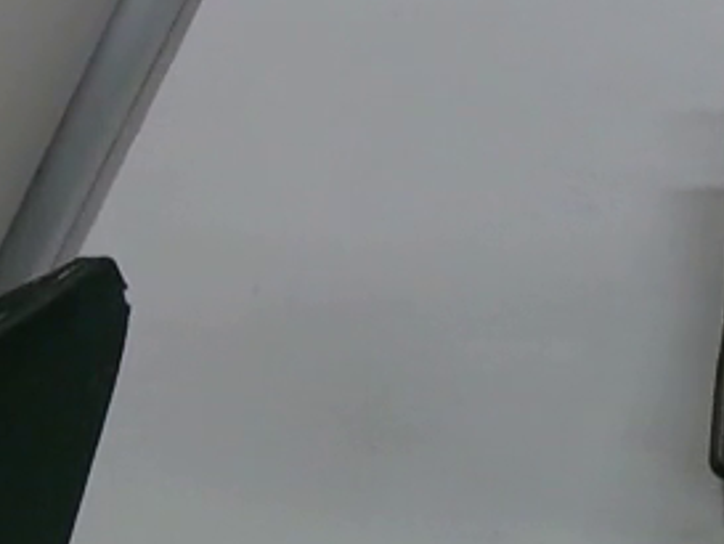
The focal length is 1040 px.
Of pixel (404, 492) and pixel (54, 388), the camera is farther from pixel (404, 492).
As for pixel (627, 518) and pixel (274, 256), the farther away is pixel (274, 256).
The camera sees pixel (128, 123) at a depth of 57.7 centimetres.
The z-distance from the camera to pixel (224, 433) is 44.9 centimetres.
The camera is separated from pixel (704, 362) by 40.0 centimetres.
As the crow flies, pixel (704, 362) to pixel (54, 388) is 31.8 centimetres.
